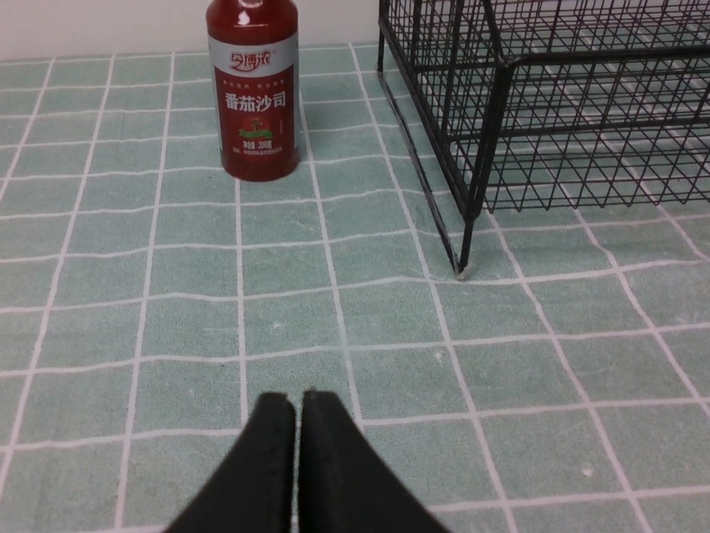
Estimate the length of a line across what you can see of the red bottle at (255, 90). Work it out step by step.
Actual size ≈ 4.8 cm
Opposite edges: (215, 91), (299, 89)
Size in the image = √((299 - 215)² + (91 - 89)²) = 84 px
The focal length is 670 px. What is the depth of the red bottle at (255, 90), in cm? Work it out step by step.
Distance = focal length · actual size / size in the image = 670 · 4.8 / 84 = 38.3 cm
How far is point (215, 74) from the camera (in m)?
0.375
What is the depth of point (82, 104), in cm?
48.6
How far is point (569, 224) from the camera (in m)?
0.370
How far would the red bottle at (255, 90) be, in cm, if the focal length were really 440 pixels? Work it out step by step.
Distance = focal length · actual size / size in the image = 440 · 4.8 / 84 = 25.1 cm
